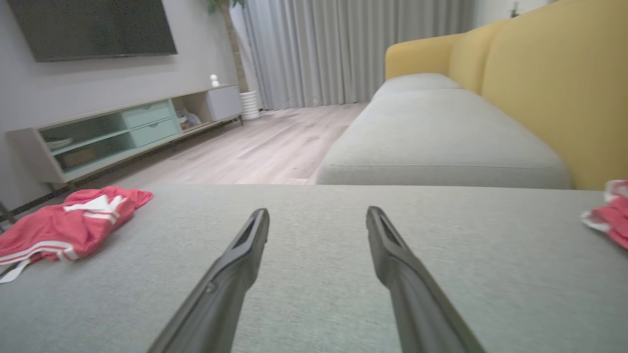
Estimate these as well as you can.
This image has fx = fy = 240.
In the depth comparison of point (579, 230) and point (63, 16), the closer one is point (579, 230).
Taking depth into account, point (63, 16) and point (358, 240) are 2524 mm apart.
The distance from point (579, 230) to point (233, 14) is 4152 mm.
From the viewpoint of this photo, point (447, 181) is 528 mm away.
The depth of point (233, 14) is 3234 mm.
